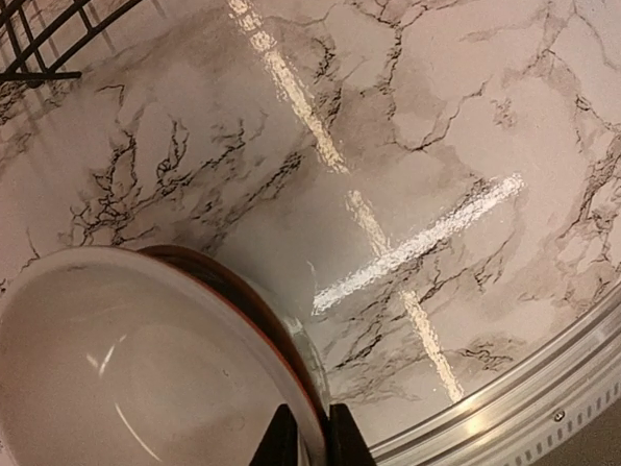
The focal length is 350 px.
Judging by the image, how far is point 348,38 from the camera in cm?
14.6

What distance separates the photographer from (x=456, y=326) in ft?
0.59

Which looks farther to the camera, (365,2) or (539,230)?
(539,230)

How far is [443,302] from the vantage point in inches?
6.97

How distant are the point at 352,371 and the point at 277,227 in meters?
0.09

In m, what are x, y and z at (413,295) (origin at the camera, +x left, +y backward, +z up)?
(-0.053, -0.175, -0.032)

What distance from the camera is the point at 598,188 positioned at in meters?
0.17

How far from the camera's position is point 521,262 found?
17.3 centimetres

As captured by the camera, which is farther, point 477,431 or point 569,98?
point 477,431

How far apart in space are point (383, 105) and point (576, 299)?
0.17m

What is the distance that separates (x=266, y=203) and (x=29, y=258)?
0.15 m

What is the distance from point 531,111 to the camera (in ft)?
0.51

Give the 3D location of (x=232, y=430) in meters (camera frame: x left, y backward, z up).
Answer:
(0.032, -0.126, -0.080)

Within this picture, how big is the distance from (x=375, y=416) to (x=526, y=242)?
136 millimetres

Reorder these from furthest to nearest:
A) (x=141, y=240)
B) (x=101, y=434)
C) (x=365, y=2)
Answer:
1. (x=141, y=240)
2. (x=365, y=2)
3. (x=101, y=434)

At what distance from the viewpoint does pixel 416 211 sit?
0.17m

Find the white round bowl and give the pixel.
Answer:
(126, 365)

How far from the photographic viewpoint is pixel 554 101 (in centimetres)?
15.3
